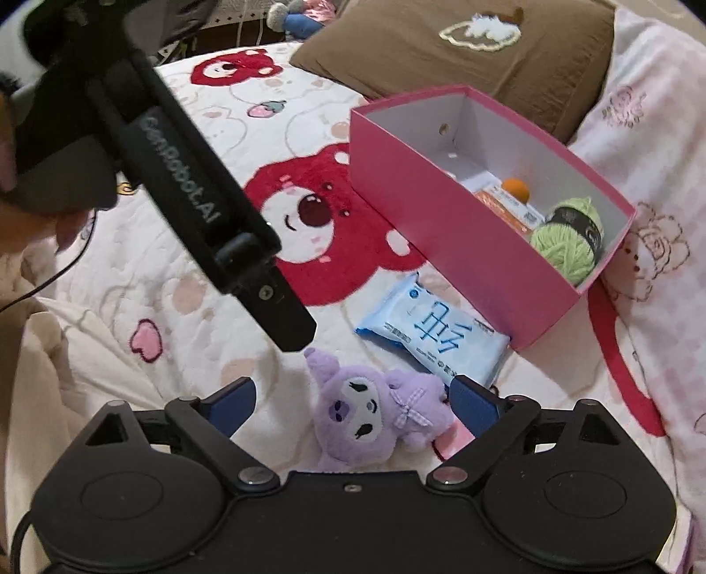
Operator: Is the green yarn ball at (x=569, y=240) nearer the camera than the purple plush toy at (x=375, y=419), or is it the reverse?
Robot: The purple plush toy
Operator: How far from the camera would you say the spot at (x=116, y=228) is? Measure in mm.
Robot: 310 millimeters
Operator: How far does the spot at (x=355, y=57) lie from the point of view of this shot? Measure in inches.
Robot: 20.0 inches
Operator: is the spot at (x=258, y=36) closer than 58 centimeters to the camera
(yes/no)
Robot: No
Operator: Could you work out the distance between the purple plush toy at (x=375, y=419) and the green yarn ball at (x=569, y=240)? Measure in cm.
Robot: 25.6 centimeters
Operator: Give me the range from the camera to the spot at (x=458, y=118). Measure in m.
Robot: 0.408 meters
